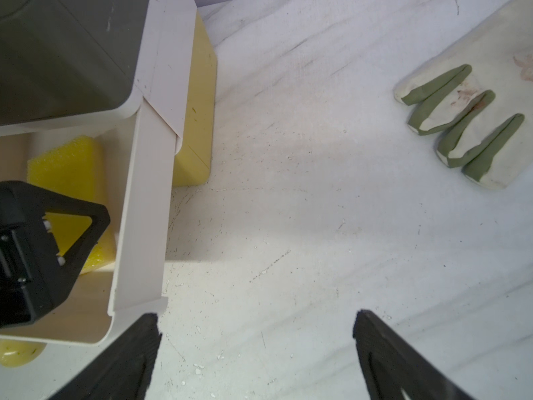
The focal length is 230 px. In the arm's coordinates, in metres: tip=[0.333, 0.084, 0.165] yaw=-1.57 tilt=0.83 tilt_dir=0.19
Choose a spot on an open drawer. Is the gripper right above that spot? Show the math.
Open drawer: at (145, 208)
Where the gripper would land: (284, 300)
Gap right in the image ≈ -0.092 m
Gap up in the image ≈ 0.064 m
Image right, in the arm's axes = (cos(yaw), sin(yaw)) = (cos(-1.57), sin(-1.57)) = (0.001, -1.000)
Image up, in the arm's axes = (-sin(yaw), cos(yaw)) = (1.000, 0.001)
Move = gap right · image right + gap up · image up = -0.092 · (0.001, -1.000) + 0.064 · (1.000, 0.001) = (0.064, 0.092) m
Target = tip + move = (0.333, 0.084) + (0.064, 0.092) = (0.397, 0.176) m
Distance to move = √(0.064² + 0.092²) = 0.112 m
Lined up (within 0.02 m)? 0.112 ≥ 0.02, so no
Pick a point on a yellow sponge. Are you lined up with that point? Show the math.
Yellow sponge: at (65, 163)
Where the gripper would land: (284, 300)
Gap right in the image ≈ -0.190 m
Gap up in the image ≈ 0.112 m
Image right, in the arm's axes = (cos(yaw), sin(yaw)) = (cos(-1.57), sin(-1.57)) = (0.001, -1.000)
Image up, in the arm's axes = (-sin(yaw), cos(yaw)) = (1.000, 0.001)
Move = gap right · image right + gap up · image up = -0.190 · (0.001, -1.000) + 0.112 · (1.000, 0.001) = (0.112, 0.190) m
Target = tip + move = (0.333, 0.084) + (0.112, 0.190) = (0.445, 0.274) m
Distance to move = √(0.112² + 0.190²) = 0.221 m
Lined up (within 0.02 m)? 0.221 ≥ 0.02, so no
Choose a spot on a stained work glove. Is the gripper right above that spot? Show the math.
Stained work glove: at (493, 114)
Where the gripper would land: (284, 300)
Gap right in the image ≈ 0.228 m
Gap up in the image ≈ 0.174 m
Image right, in the arm's axes = (cos(yaw), sin(yaw)) = (cos(-1.57), sin(-1.57)) = (0.001, -1.000)
Image up, in the arm's axes = (-sin(yaw), cos(yaw)) = (1.000, 0.001)
Move = gap right · image right + gap up · image up = 0.228 · (0.001, -1.000) + 0.174 · (1.000, 0.001) = (0.174, -0.228) m
Target = tip + move = (0.333, 0.084) + (0.174, -0.228) = (0.507, -0.144) m
Distance to move = √(0.174² + (-0.228)²) = 0.287 m
Lined up (within 0.02 m)? 0.287 ≥ 0.02, so no
